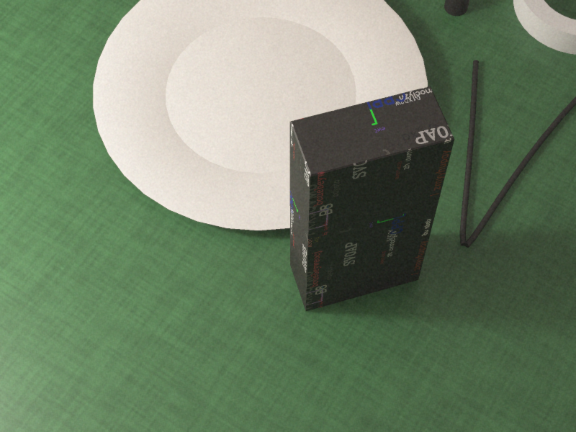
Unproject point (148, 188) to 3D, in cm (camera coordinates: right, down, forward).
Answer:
(-10.5, -2.1, 76.5)

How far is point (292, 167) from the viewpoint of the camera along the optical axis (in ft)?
2.029

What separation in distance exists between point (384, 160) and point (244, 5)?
33.4cm

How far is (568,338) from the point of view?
2.365 ft

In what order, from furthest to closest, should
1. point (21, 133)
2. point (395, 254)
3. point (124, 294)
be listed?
point (21, 133) > point (124, 294) > point (395, 254)

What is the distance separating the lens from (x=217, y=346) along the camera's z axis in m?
0.718

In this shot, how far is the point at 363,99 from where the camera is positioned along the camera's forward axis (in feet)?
2.673

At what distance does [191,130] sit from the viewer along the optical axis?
0.803 metres

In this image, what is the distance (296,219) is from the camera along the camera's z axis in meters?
0.660

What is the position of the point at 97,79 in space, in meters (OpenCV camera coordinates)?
(-0.153, -0.110, 0.814)

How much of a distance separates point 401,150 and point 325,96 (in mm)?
254

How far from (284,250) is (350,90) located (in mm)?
154

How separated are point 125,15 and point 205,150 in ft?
0.479

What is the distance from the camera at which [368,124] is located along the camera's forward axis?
1.912ft

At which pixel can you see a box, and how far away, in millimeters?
(365, 194), 604 millimeters

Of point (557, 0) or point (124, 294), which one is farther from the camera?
point (557, 0)

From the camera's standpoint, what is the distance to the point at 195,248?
0.756 m

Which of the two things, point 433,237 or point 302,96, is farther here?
point 302,96
